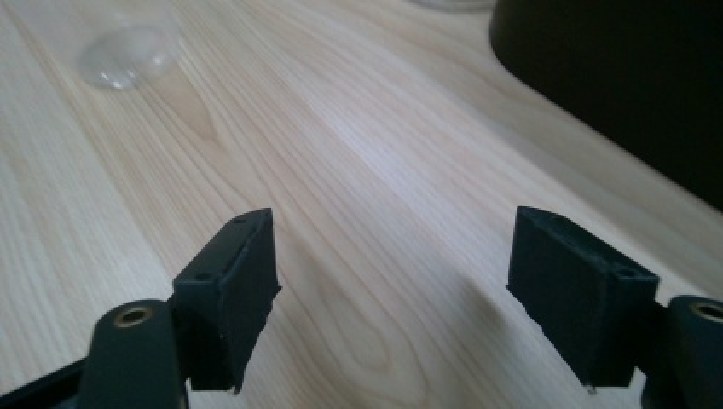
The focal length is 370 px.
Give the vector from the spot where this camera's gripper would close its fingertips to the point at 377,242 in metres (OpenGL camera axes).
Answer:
(-0.003, -0.006, -0.011)

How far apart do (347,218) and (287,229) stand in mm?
21

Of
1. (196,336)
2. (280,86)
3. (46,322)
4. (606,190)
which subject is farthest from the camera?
(280,86)

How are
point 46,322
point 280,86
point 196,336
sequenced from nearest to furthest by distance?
point 196,336, point 46,322, point 280,86

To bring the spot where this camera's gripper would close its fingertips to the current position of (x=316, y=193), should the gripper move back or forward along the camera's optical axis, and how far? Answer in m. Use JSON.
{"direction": "forward", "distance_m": 0.021}

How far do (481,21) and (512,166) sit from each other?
90mm

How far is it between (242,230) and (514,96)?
0.130m

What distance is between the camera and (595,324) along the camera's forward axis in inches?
2.56

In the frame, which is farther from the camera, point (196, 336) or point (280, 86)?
point (280, 86)

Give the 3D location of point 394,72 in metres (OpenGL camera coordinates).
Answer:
(0.015, 0.059, -0.165)

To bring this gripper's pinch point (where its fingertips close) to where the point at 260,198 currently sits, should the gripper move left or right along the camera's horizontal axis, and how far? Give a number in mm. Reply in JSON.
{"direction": "left", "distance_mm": 45}

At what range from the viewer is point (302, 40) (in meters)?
0.178

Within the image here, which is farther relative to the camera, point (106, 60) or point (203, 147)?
point (106, 60)

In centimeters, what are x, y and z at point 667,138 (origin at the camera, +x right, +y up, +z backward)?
(10.6, 2.3, -12.7)

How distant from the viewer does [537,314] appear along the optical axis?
0.082m

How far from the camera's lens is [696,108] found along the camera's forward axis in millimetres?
115

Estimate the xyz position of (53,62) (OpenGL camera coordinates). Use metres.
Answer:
(-0.143, 0.066, -0.172)

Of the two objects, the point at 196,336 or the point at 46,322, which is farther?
the point at 46,322

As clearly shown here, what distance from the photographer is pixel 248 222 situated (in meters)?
0.084

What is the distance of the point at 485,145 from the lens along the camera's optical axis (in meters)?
0.144

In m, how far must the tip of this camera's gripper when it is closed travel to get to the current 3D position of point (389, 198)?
0.021

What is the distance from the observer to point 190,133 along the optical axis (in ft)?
0.487

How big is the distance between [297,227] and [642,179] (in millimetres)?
126

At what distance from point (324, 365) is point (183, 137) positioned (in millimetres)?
104

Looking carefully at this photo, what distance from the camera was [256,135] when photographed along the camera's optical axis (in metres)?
0.148

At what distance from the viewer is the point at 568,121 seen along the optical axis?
5.87 inches

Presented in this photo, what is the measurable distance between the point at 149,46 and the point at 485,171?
0.165 meters
